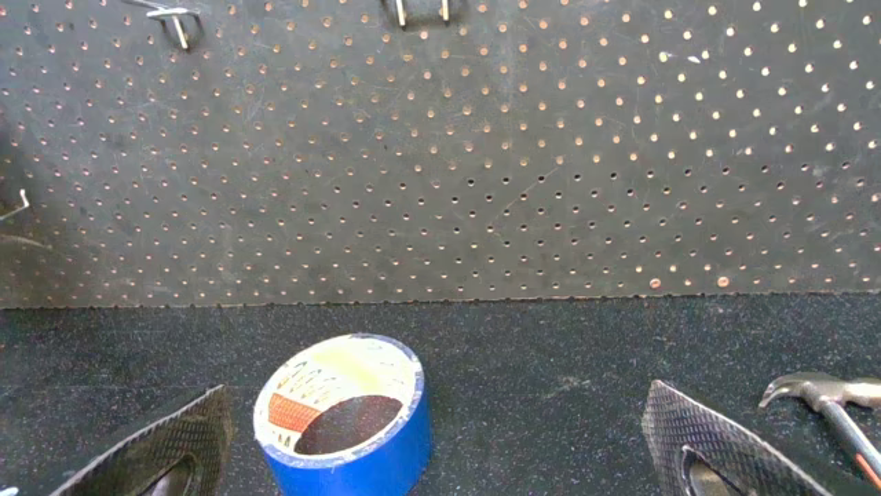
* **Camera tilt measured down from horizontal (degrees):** 30
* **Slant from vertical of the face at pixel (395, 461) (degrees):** 0
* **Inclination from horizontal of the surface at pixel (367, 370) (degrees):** 90
